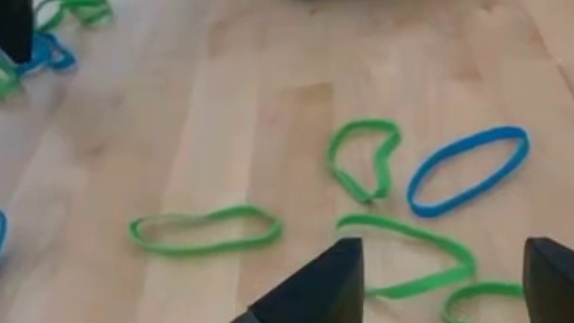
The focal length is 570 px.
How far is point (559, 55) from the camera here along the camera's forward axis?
0.332 meters

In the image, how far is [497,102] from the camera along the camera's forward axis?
1.030ft

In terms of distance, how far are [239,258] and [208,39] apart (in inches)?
8.46

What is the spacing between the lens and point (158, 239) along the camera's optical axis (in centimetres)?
30.4

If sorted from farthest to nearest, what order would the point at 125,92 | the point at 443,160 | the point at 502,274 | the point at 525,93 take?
the point at 125,92, the point at 525,93, the point at 443,160, the point at 502,274

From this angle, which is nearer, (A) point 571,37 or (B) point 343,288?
(B) point 343,288

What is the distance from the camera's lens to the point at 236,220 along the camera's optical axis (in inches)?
11.82

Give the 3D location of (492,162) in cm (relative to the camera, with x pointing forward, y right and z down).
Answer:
(28.3, 10.6, 0.0)

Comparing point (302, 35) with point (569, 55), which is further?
point (302, 35)

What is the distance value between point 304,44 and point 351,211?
0.538ft

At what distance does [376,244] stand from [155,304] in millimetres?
105

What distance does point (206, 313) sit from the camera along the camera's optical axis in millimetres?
263

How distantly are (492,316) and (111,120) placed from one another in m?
0.274

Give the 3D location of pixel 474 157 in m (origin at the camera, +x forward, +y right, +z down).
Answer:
(0.289, 0.099, -0.002)

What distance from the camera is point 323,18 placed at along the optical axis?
16.82 inches

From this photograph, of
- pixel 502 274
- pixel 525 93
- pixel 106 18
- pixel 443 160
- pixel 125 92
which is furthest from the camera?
pixel 106 18

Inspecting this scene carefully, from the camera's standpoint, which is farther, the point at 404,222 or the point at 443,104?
the point at 443,104

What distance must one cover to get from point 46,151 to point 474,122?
0.863ft

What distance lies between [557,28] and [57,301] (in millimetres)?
329

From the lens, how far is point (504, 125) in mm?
300

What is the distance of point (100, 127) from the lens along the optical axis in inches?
15.38

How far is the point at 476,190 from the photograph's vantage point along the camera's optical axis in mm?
269

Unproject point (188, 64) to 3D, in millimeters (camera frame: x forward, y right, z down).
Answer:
(423, -67, -69)
